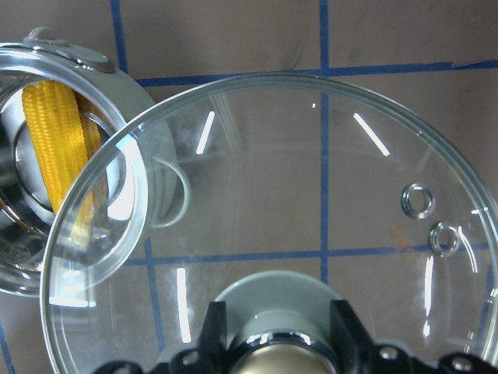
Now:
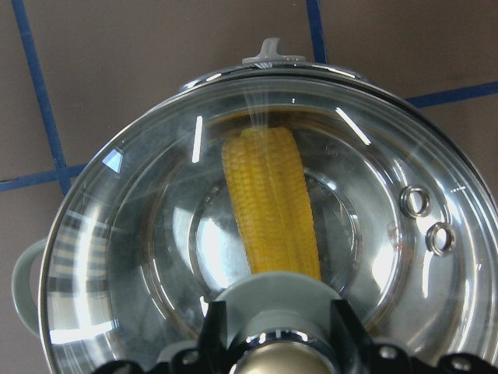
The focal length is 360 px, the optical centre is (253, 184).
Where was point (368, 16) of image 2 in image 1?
[151, 15]
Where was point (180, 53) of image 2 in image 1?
[21, 22]
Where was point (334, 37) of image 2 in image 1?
[128, 26]
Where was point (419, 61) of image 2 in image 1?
[185, 51]
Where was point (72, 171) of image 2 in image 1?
out of view
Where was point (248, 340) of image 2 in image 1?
moved
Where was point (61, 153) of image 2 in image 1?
out of view
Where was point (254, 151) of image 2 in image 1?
[30, 96]
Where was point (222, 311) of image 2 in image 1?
on the gripper
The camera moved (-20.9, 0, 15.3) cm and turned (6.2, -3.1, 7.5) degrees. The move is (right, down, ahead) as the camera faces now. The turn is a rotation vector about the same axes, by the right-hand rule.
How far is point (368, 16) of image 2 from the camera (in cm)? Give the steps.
Match in image 1: (151, 15)
Lens distortion: small
Corrected for the turn = (151, 15) rotated by (-6.2, 3.1, -7.5) degrees = (158, 75)
Shift in x = 158 − 368 = -210 px
Pixels from centre = 158 − 253 = -95 px
Depth = (focal length × move right − pixels from centre × move ahead) ÷ shift = (360 × (-20.9) − (-95) × 15.3) ÷ (-210) = (-7524 − (-1453.5)) ÷ (-210) = -6070.5 ÷ (-210) = 28.9 cm
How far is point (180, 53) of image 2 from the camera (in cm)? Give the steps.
Match in image 1: (21, 22)
Lens distortion: small
Corrected for the turn = (21, 22) rotated by (-6.2, 3.1, -7.5) degrees = (40, 99)
Shift in x = 40 − 180 = -140 px
Pixels from centre = 40 − 253 = -213 px
Depth = (focal length × move right − pixels from centre × move ahead) ÷ shift = (360 × (-20.9) − (-213) × 15.3) ÷ (-140) = (-7524 − (-3258.9)) ÷ (-140) = -4265.1 ÷ (-140) = 30.5 cm
